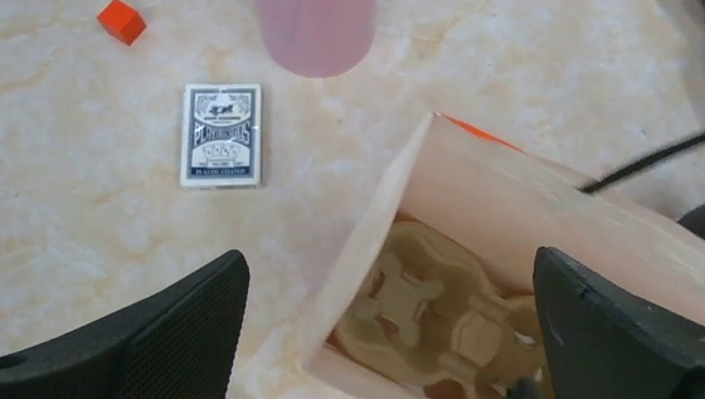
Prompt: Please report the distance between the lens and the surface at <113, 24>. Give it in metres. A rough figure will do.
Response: 0.48 metres

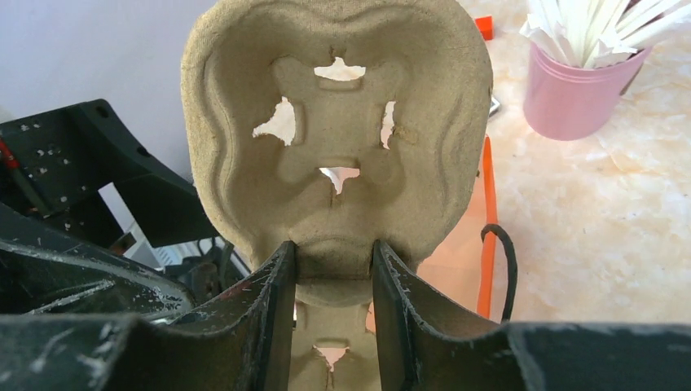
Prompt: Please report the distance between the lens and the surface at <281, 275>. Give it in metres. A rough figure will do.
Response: 0.10 metres

